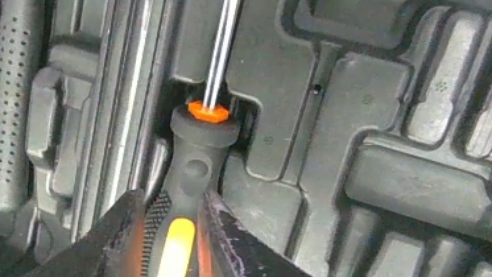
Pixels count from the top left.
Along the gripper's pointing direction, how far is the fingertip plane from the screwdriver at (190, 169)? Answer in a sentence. The remaining forward travel before the fingers are even with the screwdriver at (190, 169) is 3.5 cm.
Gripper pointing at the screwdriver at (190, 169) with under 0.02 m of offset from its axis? No
